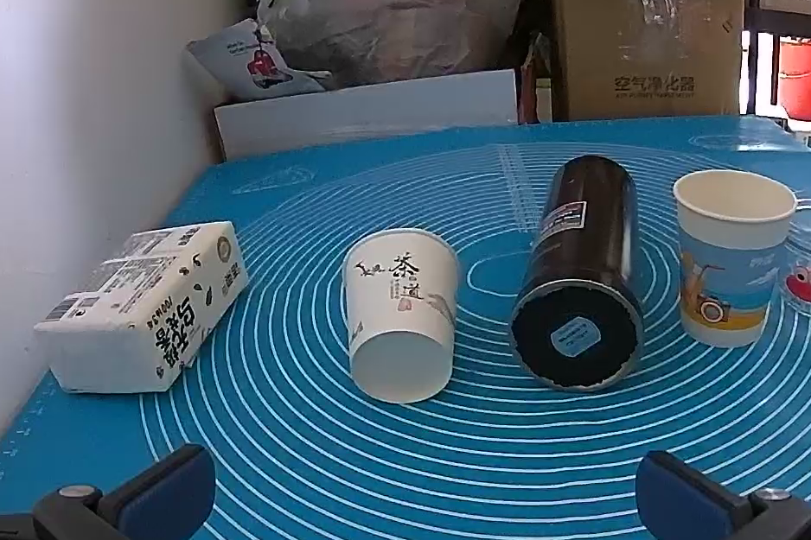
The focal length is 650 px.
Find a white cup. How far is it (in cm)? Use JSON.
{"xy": [397, 275], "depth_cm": 33.1}
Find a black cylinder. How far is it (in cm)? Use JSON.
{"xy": [575, 321], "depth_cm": 30.6}
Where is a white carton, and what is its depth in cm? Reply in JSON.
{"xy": [152, 301], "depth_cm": 34.3}
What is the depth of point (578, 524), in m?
0.253
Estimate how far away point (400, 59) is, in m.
0.721
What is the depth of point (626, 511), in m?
0.254
